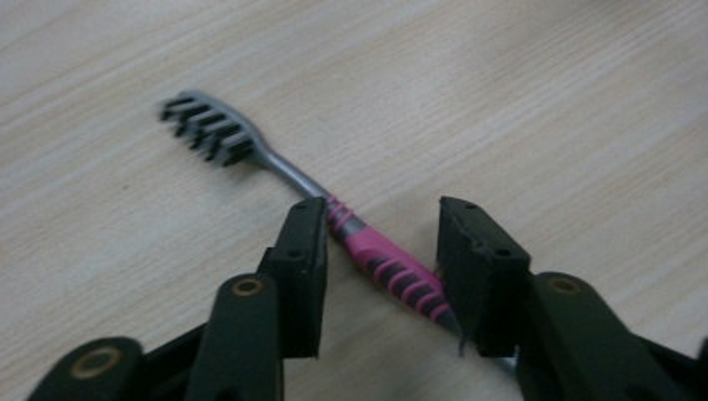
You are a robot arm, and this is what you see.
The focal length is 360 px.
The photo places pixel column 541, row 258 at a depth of 114 mm.
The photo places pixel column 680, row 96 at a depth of 124 mm.
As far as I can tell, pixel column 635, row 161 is 120 mm from the camera.
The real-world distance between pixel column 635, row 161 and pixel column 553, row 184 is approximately 30 mm.
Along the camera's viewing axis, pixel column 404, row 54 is 126 mm out.
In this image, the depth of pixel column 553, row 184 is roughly 118 mm.
